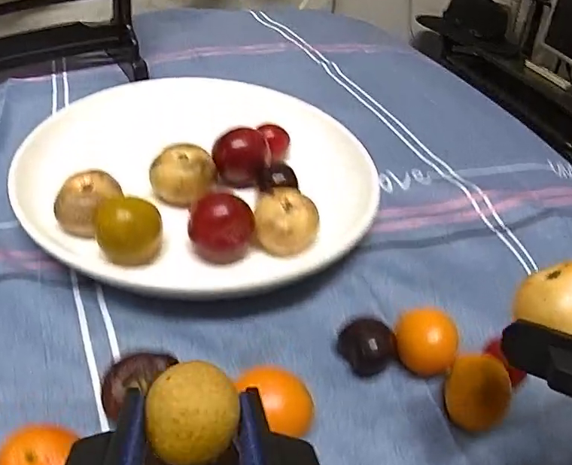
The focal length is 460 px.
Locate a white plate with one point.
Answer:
[330,246]

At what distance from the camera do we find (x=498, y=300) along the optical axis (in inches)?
11.61

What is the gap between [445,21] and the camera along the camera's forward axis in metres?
1.236

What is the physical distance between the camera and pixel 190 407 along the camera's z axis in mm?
101

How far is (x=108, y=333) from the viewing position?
0.221m

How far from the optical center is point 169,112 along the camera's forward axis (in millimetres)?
394

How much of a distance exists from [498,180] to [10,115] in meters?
0.474

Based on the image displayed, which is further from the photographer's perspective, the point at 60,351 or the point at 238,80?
the point at 238,80

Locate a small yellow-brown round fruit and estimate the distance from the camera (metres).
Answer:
(191, 413), 0.101 metres

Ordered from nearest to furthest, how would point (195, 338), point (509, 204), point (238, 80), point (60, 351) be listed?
point (60, 351)
point (195, 338)
point (509, 204)
point (238, 80)

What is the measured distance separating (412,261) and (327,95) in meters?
0.239

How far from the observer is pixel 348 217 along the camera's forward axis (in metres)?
0.307

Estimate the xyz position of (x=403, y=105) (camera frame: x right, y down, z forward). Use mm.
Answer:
(133, -139, 488)

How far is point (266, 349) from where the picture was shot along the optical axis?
23.9 centimetres

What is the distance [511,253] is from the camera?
334mm

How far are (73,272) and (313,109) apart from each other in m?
0.240

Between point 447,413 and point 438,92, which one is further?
point 438,92

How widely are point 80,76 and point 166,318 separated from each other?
379mm

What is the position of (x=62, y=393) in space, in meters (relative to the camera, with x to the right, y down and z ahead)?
(-0.106, 0.077, 0.195)
